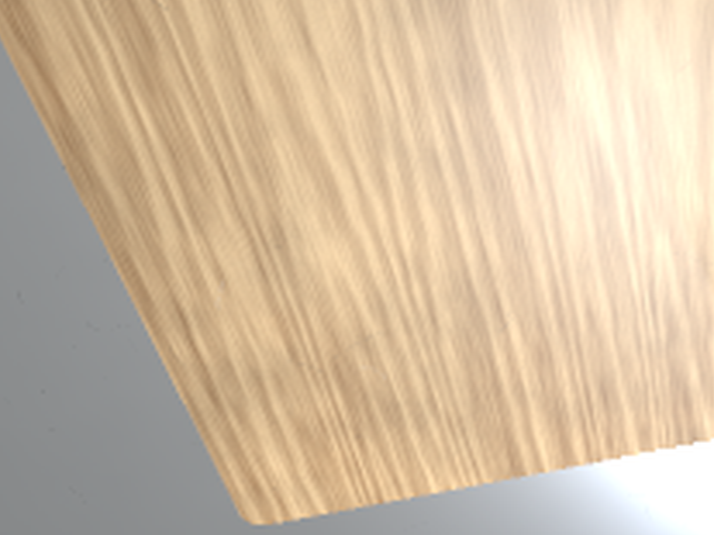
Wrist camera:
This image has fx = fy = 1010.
Operator: the surface at column 601, row 36 further from lens than the surface at column 70, row 339
Robot: No.
Operator: What's the depth of the surface at column 177, row 205 in this frame, in centimeters? No need to be exact. Tell me briefly.
Robot: The depth is 37 centimetres.
Operator: From the camera, how far is the surface at column 236, row 239, in centimeters? No need to be exact. Tell me briefly.
Robot: 38 centimetres from the camera.
Operator: What depth does the camera see the surface at column 560, row 295 at, in centimeters? No need to be exact. Tell me briefly.
Robot: Depth: 39 centimetres.
